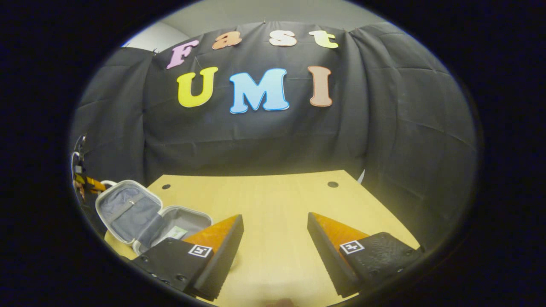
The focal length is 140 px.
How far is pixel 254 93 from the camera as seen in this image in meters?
0.674

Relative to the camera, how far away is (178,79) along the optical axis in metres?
0.607

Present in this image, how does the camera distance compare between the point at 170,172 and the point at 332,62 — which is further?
the point at 170,172

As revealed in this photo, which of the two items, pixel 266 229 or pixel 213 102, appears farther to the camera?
pixel 213 102

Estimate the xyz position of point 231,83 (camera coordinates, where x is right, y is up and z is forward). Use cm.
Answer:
(-24.9, 48.8, 65.1)

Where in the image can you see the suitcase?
[147,222]

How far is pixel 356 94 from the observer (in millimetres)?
637

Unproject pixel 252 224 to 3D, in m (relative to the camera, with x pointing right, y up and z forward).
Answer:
(-0.071, -0.250, 0.389)

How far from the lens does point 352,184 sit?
0.579 metres

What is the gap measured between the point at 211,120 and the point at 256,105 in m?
0.281

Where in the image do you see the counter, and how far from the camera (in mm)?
(273, 204), 485 mm

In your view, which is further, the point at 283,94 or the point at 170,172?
the point at 170,172

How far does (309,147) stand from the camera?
772mm

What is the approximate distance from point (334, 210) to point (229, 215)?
1.257 ft

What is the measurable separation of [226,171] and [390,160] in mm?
976

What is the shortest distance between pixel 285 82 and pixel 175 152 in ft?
2.858

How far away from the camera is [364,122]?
68.1 centimetres

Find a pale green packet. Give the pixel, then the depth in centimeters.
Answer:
(176, 231), 29.7 centimeters

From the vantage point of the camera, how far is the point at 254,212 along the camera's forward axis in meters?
0.448

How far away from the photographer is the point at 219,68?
612mm
